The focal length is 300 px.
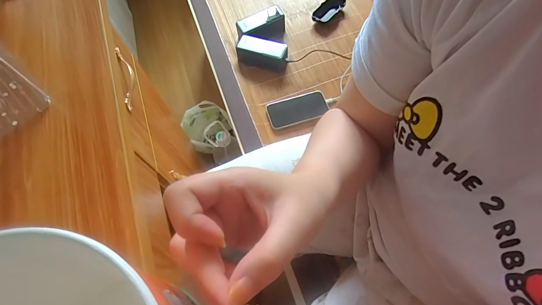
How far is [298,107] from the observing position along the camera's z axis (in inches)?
28.69

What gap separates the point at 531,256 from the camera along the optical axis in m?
0.222

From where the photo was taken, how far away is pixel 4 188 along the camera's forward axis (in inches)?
12.10

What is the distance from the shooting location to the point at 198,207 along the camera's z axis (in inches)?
6.69

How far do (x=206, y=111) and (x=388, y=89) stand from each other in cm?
80.9

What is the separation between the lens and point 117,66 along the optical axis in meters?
0.480

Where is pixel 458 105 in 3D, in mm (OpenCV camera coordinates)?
(154, -39, 245)

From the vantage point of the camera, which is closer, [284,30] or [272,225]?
[272,225]

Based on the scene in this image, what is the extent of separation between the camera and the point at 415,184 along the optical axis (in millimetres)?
314

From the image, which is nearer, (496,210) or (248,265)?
(248,265)

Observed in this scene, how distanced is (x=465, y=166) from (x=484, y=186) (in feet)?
0.071

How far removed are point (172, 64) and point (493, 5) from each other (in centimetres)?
160.5

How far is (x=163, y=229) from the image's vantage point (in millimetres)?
439

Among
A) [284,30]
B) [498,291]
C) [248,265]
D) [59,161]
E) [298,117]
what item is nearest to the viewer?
[248,265]

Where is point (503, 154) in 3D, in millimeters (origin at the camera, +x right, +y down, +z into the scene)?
(182, 1, 233)

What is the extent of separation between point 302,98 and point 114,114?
0.486m

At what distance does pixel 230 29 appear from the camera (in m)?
0.849

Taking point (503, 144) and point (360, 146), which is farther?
point (360, 146)

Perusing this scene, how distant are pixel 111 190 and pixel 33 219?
0.249 feet

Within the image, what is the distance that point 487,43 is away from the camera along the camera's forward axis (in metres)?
0.210

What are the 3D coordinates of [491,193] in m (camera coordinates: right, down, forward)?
(0.189, 0.035, 0.256)

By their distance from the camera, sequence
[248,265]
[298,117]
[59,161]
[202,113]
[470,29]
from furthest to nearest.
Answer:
[202,113], [298,117], [59,161], [470,29], [248,265]

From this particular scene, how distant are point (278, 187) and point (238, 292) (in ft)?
0.223
